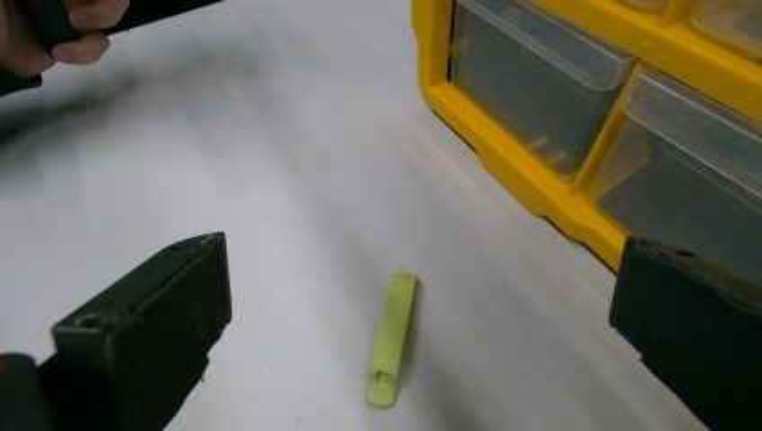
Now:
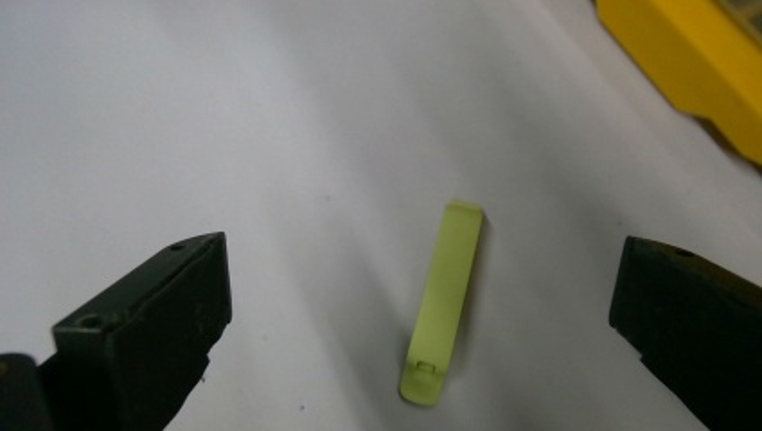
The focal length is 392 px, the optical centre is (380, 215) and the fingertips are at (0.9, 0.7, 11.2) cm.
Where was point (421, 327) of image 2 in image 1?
[378, 349]
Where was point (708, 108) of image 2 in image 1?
[544, 209]
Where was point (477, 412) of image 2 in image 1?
[421, 410]
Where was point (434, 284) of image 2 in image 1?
[386, 322]
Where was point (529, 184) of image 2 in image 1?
[446, 259]
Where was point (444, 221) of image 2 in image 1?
[392, 283]
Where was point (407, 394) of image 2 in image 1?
[371, 398]
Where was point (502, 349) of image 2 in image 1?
[436, 366]
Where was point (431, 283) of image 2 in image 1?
[384, 320]
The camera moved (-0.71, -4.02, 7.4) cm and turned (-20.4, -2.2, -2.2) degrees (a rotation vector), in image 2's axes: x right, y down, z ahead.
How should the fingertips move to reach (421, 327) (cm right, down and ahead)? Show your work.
Match in image 1: (378, 349)
Lens distortion: small
Without the rotation = (378, 349) rotated by (20.4, 2.2, 2.2) degrees = (391, 205)
Shift in y = 205 - 327 = -122 px
Pixels from centre = 205 - 215 = -10 px
Depth = (focal length × move down - pixels from centre × move ahead) / shift = (392 × (-4.02) - (-10) × 7.4) / (-122) = (-1575.84 - (-74)) / (-122) = -1501.84 / (-122) = 12.3 cm
Right of the camera = (x - centre x) × depth / focal length = (421 - 380) × 12.3 / 392 = 1.3 cm
Down from the camera = (y - centre y) × depth / focal length = (327 - 215) × 12.3 / 392 = 3.5 cm
From the fingertips = (right, down, depth) - fingertips = (1.3, 3.5, 12.3) - (0.9, 0.7, 11.2) = (0.4, 2.8, 1.1) cm
Between the fingers? no
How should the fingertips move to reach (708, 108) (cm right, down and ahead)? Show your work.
Match in image 1: (544, 209)
Lens distortion: small
Without the rotation = (544, 209) rotated by (20.4, 2.2, 2.2) degrees = (577, 68)
Shift in x = 577 - 708 = -131 px
Pixels from centre = 577 - 380 = 197 px
Depth = (focal length × move right - pixels from centre × move ahead) / shift = (392 × (-0.71) - 197 × 7.4) / (-131) = (-278.32 - 1457.8) / (-131) = -1736.12 / (-131) = 13.3 cm
Right of the camera ≈ 11.3 cm
Down from the camera ≈ -3.7 cm
From the fingertips = (right, down, depth) - fingertips = (11.3, -3.7, 13.3) - (0.9, 0.7, 11.2) = (10.4, -4.4, 2.1) cm
Between the fingers? no
